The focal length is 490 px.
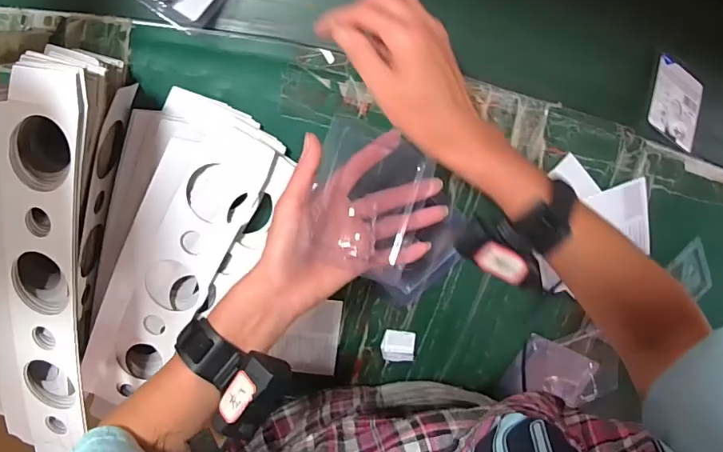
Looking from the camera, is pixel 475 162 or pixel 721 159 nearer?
pixel 475 162

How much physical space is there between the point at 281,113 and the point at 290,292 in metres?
0.186

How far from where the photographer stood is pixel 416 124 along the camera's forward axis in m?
0.315

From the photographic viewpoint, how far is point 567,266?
1.057 feet

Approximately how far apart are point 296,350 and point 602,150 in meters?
0.403

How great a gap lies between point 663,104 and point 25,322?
2.191ft

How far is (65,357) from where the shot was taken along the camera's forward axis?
374 millimetres

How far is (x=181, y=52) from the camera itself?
432 millimetres

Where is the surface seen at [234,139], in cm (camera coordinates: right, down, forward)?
(-11.7, -8.0, 44.0)

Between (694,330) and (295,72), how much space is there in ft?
1.321

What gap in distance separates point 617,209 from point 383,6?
36.6 cm

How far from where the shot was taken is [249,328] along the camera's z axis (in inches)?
13.80

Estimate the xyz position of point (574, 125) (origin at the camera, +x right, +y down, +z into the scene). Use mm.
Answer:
(220, -101, 468)

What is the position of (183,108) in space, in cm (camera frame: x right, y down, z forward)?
(-17.1, -11.1, 44.1)

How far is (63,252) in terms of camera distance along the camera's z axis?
0.342m

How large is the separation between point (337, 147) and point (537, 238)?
0.219 meters

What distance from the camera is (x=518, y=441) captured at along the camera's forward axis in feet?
0.840

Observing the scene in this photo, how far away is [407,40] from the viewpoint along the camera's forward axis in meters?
0.295

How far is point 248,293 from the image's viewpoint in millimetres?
352
